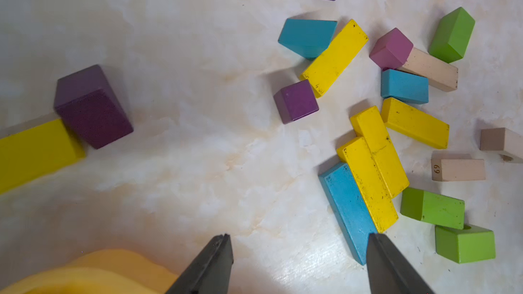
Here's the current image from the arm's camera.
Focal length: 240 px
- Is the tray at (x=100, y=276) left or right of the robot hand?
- Left, I think.
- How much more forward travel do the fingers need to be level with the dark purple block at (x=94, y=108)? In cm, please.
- About 9.0 cm, forward only.
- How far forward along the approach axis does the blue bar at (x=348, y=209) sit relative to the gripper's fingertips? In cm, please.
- The blue bar at (x=348, y=209) is 10.9 cm ahead.
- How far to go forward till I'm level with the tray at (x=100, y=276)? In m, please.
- Roughly 0.014 m ahead of the tips.
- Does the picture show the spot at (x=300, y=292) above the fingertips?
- No.
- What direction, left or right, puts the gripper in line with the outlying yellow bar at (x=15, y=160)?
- Left, as far as I can tell.
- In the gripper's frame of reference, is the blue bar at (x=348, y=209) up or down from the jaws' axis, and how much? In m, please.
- You'd move 0.098 m down.
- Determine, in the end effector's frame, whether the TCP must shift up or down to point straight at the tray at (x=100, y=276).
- Move the gripper down.
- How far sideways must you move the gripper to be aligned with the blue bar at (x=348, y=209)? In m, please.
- For the blue bar at (x=348, y=209): 0.051 m right.
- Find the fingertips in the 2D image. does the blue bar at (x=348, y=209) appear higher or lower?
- The blue bar at (x=348, y=209) is higher in the 2D image.
